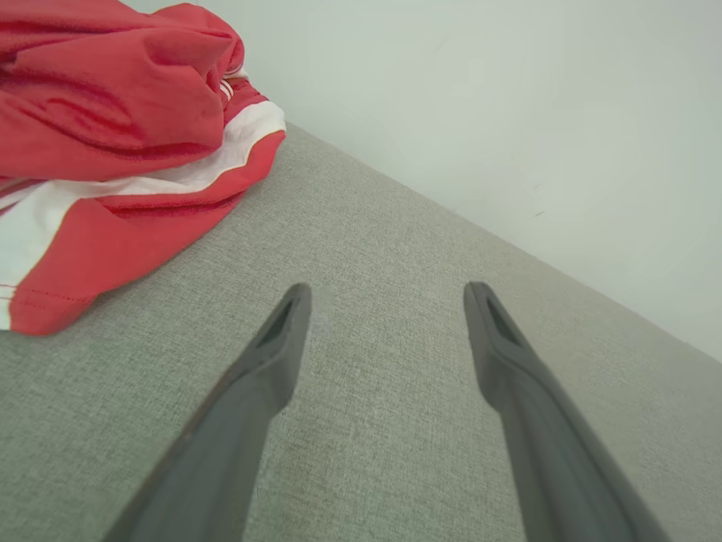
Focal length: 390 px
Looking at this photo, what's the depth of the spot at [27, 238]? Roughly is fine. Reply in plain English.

Along the camera's viewing axis, the spot at [27, 238] is 170 millimetres out.

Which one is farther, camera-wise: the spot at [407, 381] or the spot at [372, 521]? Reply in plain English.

Of the pair the spot at [407, 381] and the spot at [372, 521], the one farther out is the spot at [407, 381].

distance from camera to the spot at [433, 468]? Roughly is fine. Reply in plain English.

The distance from the camera to the spot at [433, 468] is 190 millimetres.

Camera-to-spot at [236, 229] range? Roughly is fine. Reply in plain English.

Along the camera's viewing axis, the spot at [236, 229] is 250 millimetres out.

